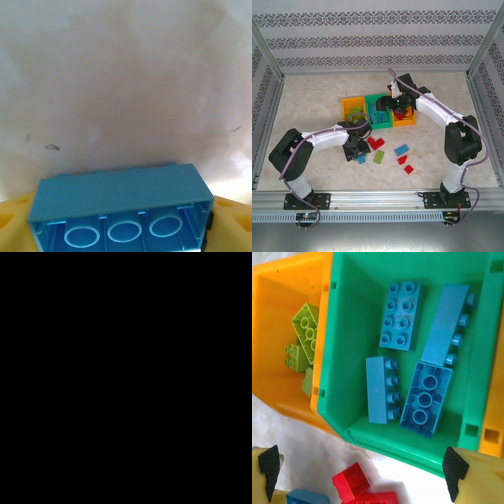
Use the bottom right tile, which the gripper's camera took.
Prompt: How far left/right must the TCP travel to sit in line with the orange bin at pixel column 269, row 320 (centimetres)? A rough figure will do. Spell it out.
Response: eleven centimetres left

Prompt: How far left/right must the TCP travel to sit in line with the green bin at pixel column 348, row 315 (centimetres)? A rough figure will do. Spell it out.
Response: one centimetre left

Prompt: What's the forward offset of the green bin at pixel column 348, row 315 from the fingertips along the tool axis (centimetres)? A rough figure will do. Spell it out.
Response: twelve centimetres

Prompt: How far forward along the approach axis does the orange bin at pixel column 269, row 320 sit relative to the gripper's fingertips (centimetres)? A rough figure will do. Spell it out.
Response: eighteen centimetres

